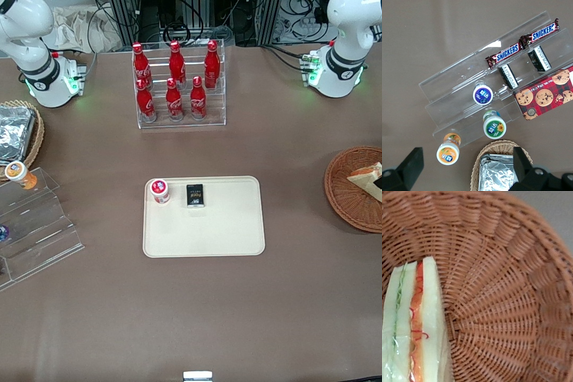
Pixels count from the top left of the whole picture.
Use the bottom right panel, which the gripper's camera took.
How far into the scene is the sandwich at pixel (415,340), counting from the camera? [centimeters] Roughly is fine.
Roughly 22 centimeters.
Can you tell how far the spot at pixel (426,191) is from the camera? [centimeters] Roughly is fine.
The depth is 24 centimeters.
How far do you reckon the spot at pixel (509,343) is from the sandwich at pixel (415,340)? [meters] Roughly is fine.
~0.12 meters
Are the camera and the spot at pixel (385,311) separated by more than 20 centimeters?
Yes
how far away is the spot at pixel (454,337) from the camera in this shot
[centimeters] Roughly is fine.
I'd estimate 30 centimeters.
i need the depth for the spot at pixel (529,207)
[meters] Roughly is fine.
0.24 meters, roughly.
